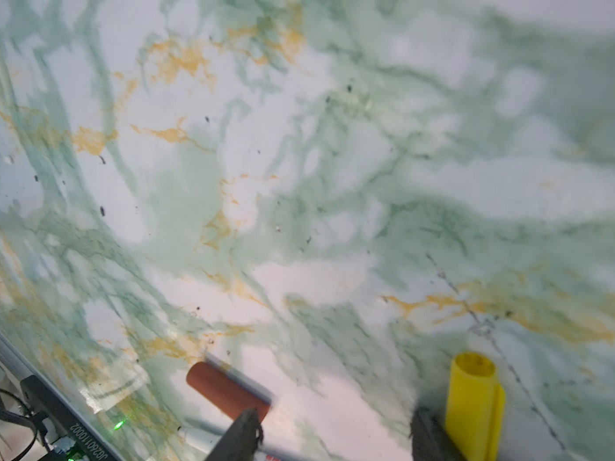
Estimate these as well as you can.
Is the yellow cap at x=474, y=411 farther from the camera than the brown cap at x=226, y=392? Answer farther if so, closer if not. closer
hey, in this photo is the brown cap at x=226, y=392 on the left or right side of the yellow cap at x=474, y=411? left
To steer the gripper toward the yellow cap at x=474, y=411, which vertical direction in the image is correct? up
